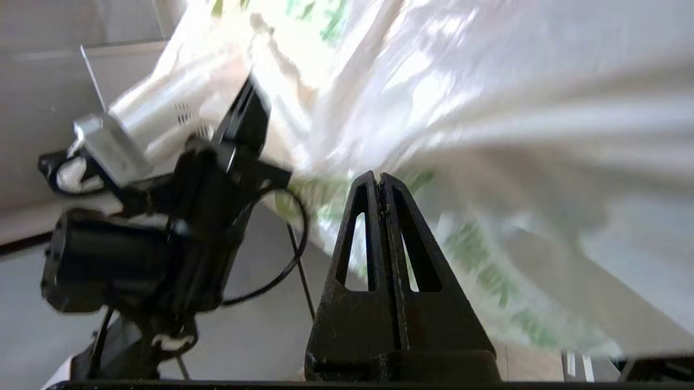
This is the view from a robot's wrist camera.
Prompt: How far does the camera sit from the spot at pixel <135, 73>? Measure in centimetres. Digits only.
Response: 83.6

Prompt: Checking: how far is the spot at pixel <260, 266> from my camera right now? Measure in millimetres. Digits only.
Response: 928

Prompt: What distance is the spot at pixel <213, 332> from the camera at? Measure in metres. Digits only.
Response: 0.878

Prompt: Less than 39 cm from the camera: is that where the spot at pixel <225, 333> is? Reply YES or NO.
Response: NO.

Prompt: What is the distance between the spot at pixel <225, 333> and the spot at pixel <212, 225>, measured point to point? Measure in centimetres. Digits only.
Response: 75.1

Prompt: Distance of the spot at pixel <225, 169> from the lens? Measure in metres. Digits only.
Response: 0.254

